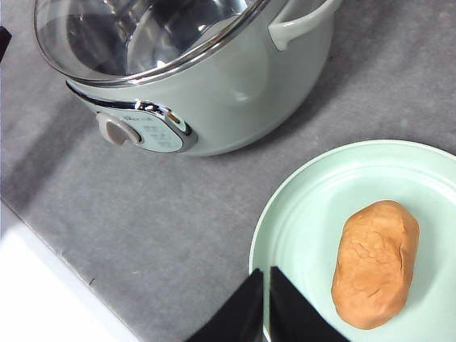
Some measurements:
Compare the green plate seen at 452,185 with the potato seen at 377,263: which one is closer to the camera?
It looks like the potato is nearer.
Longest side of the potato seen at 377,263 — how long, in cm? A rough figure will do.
Somewhere around 9 cm.
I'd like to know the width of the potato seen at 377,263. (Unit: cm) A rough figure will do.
Roughly 5 cm.
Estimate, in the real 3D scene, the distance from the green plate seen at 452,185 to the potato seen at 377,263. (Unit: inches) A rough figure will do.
About 4 in apart.
